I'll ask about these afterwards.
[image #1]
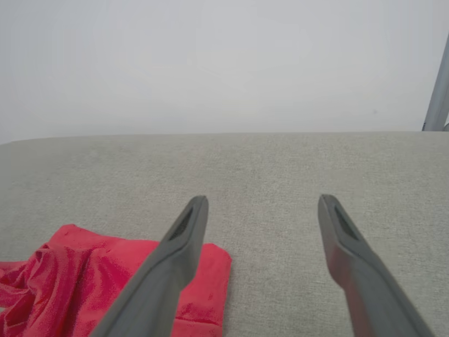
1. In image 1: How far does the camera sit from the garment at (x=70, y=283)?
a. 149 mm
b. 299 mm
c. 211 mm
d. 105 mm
c.
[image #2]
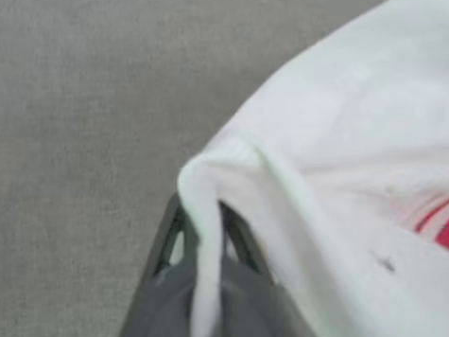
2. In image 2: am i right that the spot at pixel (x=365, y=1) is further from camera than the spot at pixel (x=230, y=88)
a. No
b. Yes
b.
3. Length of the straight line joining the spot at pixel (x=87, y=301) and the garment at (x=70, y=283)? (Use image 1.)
21 mm
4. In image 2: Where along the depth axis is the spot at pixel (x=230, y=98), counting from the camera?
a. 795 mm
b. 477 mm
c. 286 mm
c.
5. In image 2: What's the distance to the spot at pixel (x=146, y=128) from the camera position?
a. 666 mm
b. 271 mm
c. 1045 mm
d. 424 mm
b.
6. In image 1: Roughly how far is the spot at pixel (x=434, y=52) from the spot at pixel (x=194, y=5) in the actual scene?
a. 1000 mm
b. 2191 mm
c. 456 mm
c.
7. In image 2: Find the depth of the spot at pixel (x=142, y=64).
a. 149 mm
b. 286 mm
b.
